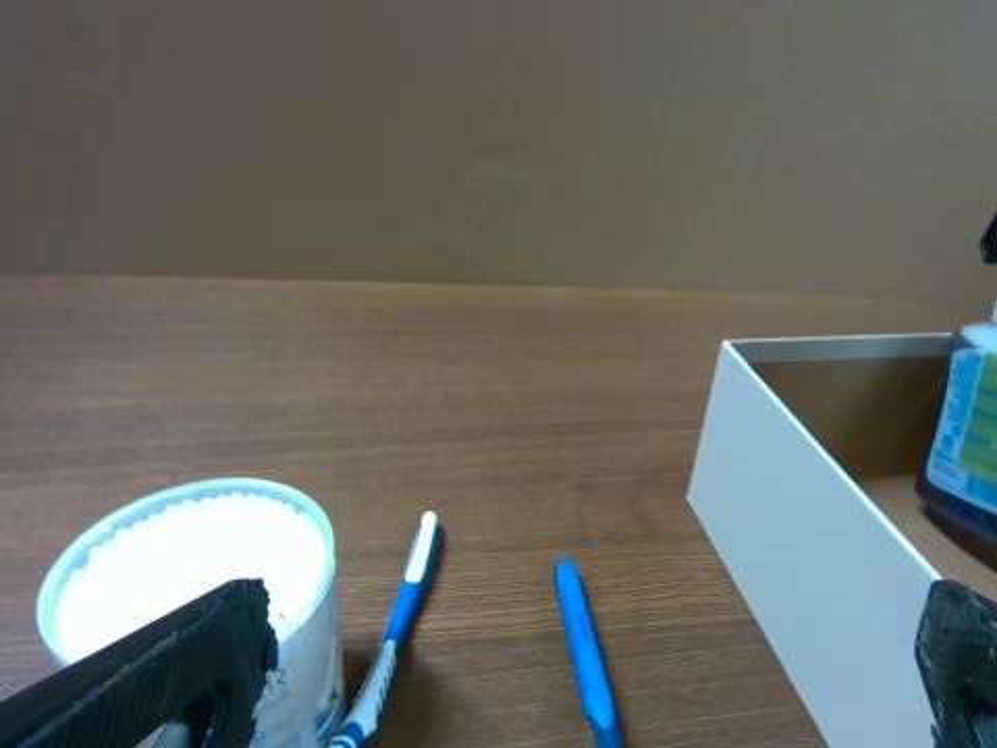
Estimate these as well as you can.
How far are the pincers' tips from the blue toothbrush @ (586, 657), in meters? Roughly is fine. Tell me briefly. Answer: Distance from the fingertips to the blue toothbrush @ (586, 657): 0.19 meters.
